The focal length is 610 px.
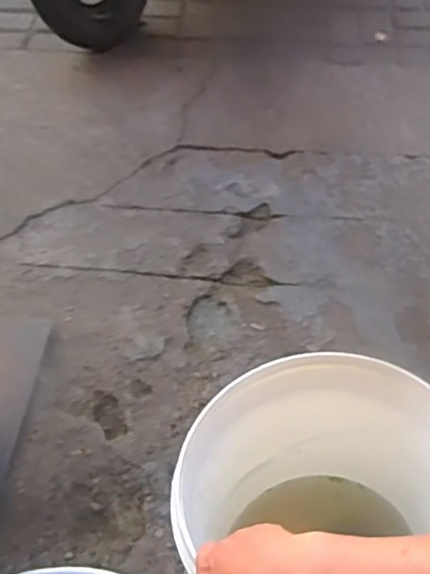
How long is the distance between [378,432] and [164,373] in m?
0.513

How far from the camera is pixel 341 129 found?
1.549m

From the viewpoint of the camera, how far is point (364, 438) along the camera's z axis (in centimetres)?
72.6

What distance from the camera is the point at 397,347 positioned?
1.102 meters

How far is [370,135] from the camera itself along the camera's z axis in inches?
60.32

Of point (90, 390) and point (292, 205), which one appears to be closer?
point (90, 390)

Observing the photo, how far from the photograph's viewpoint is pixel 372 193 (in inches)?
54.84

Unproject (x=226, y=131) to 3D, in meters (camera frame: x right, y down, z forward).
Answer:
(0.036, -0.344, 1.567)

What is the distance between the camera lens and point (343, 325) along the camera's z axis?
117.6cm

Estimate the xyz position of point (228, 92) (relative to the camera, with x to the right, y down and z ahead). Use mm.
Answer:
(47, -456, 1674)

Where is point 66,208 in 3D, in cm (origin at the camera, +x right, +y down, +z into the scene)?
(-29.9, -14.6, 142.6)

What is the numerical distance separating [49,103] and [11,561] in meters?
1.110

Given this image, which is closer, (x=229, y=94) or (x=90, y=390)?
(x=90, y=390)

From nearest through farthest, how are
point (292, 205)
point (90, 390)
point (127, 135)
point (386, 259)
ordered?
point (90, 390) < point (386, 259) < point (292, 205) < point (127, 135)

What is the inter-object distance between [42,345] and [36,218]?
0.352 metres

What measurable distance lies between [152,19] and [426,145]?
2.789 feet

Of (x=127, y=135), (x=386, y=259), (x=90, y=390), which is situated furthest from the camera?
(x=127, y=135)

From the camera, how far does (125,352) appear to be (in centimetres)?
115.7

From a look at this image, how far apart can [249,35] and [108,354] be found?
109.9 cm

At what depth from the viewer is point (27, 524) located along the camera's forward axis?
0.959m

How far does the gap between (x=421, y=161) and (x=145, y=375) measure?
0.809m

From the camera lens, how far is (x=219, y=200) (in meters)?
1.409
